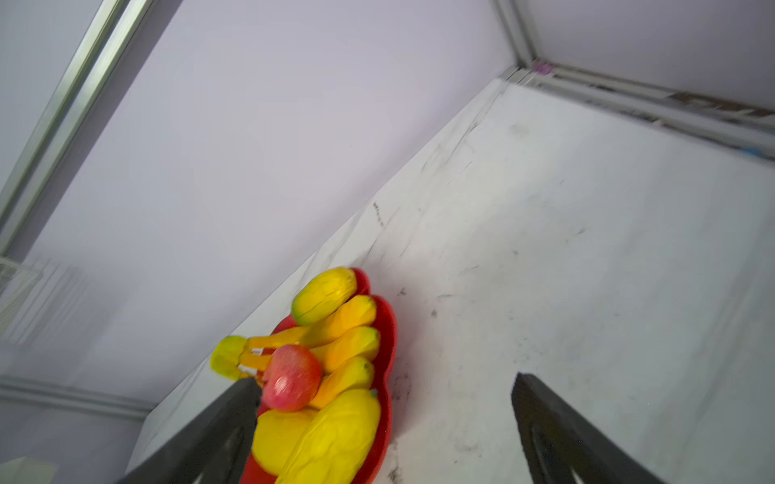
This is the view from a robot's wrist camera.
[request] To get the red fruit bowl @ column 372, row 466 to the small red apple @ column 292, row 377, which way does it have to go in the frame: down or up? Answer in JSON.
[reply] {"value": "up"}
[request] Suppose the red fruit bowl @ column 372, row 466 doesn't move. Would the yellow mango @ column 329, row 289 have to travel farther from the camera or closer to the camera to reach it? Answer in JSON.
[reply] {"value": "closer"}
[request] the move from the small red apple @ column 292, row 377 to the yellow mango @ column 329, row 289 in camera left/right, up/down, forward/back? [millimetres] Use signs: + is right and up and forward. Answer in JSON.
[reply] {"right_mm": 32, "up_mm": 77, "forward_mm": 32}
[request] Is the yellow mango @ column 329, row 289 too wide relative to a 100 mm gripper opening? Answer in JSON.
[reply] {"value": false}
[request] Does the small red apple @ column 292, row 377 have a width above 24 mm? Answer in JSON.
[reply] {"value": true}
